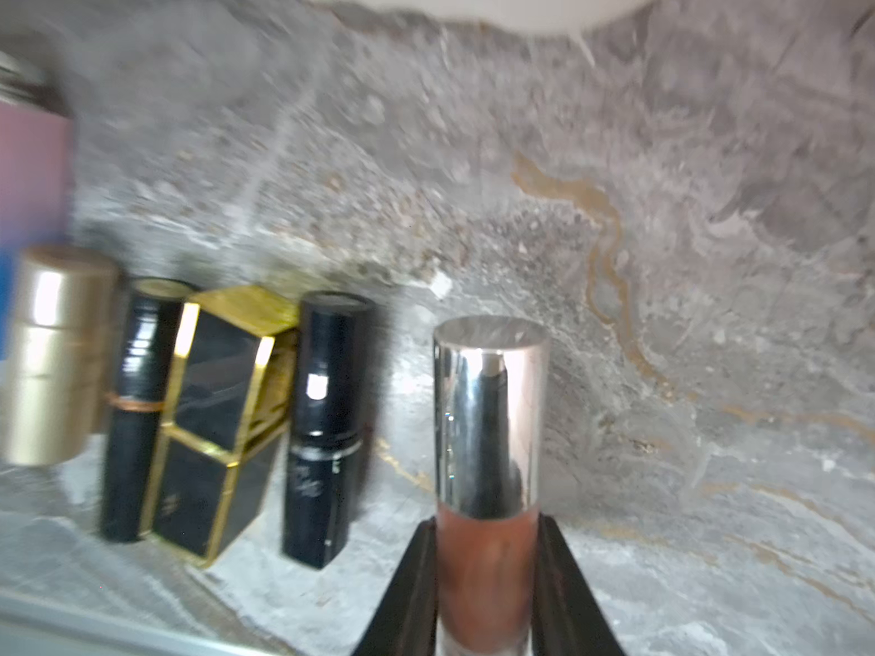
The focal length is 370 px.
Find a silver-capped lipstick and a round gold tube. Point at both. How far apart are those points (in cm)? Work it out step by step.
Silver-capped lipstick: pixel (490, 415), depth ≈ 7.0 cm
Round gold tube: pixel (56, 358), depth ≈ 11.2 cm
Offset in the image plane ≈ 13.1 cm
Depth offset = 11.2 - 7.0 = 4.2 cm
Distance = sqrt(offset in the image plane^2 + depth offset^2) = sqrt(13.1^2 + 4.2^2) = 13.8 cm
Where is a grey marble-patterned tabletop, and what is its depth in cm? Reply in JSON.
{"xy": [786, 288], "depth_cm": 9.7}
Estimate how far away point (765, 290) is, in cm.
9.7
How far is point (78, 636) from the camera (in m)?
0.16
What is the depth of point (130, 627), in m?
0.15
